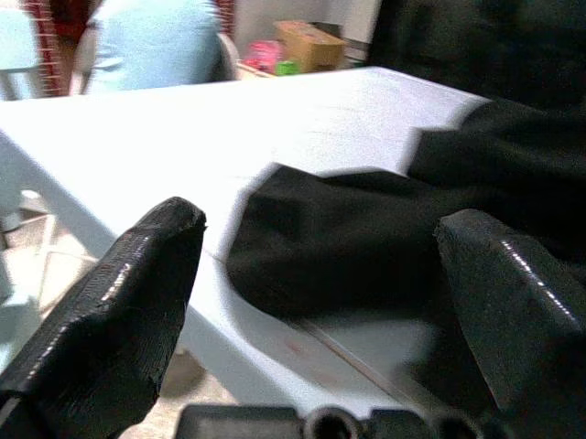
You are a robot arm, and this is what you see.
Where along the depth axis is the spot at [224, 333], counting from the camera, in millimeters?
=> 175 mm
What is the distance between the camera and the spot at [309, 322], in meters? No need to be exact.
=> 0.18 m
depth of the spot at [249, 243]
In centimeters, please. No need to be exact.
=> 20 cm
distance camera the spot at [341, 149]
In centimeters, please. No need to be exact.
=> 40 cm
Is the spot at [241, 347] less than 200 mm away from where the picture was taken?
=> Yes
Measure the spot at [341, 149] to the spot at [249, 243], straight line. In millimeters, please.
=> 234 mm
